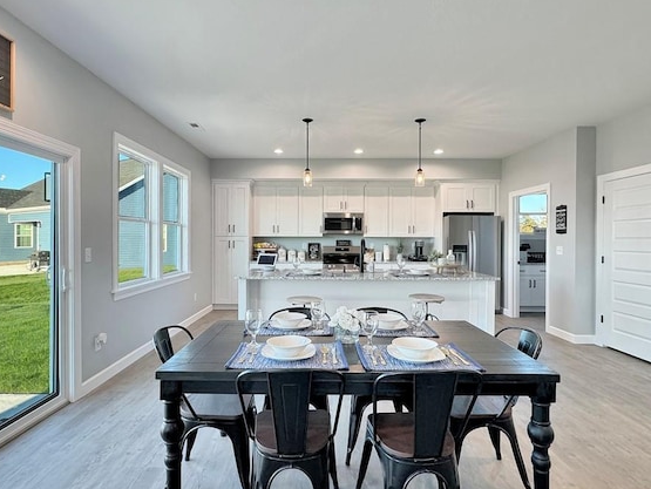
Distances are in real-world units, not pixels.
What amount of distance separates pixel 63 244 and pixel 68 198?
1.17 ft

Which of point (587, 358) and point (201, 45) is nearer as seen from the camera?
point (201, 45)

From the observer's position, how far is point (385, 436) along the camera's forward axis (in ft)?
5.09

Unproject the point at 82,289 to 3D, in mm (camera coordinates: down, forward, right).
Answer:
(369, 3080, -1976)

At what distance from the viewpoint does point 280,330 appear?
2.16m

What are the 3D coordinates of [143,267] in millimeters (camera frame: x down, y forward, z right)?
(278, 4339, -2093)

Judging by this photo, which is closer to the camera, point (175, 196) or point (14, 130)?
point (14, 130)

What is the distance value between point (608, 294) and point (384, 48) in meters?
3.89

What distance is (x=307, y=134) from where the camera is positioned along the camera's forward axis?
16.4 feet

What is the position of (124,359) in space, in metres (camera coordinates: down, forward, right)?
(1.14, 3.68, -1.97)

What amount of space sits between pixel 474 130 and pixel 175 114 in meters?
3.66

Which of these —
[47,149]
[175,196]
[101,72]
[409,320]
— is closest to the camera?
[409,320]

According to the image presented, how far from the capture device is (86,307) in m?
3.12

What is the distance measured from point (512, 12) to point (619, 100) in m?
2.26

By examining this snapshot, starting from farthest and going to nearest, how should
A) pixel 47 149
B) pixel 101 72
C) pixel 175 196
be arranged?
pixel 175 196, pixel 101 72, pixel 47 149

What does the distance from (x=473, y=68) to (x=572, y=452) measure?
290cm

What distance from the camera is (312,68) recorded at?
10.2ft

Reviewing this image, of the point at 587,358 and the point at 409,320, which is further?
the point at 587,358

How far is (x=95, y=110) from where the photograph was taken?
10.9 ft

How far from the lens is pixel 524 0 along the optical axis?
2190 millimetres

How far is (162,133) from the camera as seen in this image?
468cm

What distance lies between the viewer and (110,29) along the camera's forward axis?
8.59 ft

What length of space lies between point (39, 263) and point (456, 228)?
18.2ft
